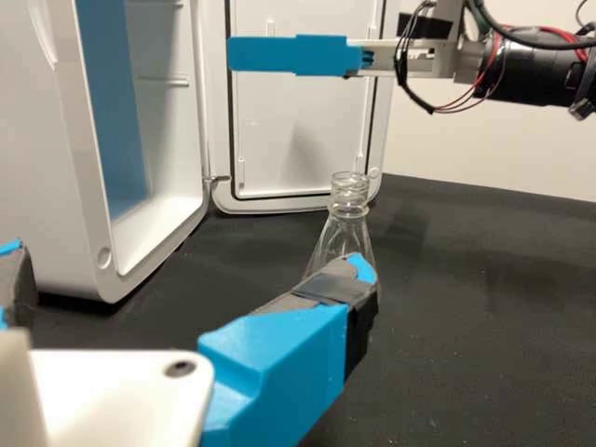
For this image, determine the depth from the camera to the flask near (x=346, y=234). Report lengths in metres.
Approximately 0.381 m.
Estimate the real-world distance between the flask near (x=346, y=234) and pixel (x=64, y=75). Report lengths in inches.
They're about 10.1 in apart.
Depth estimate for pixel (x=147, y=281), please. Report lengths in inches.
About 17.9 in from the camera.
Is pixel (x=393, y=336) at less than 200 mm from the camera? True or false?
False.
